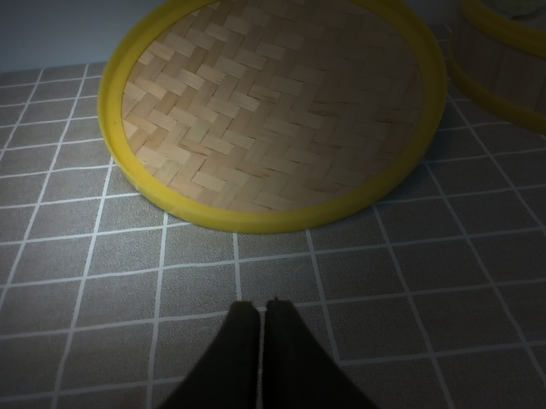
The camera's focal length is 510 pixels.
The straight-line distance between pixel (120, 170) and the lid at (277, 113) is 12.9 centimetres.
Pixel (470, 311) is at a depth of 27.9 centimetres.
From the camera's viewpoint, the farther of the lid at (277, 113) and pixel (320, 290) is the lid at (277, 113).
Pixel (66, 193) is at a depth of 37.2 centimetres.
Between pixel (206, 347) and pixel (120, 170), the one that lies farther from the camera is pixel (120, 170).
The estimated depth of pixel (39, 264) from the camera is 31.7 centimetres.
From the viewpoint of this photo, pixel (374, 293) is 28.9 centimetres away.
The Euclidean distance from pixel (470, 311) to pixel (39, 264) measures 25.5 centimetres.
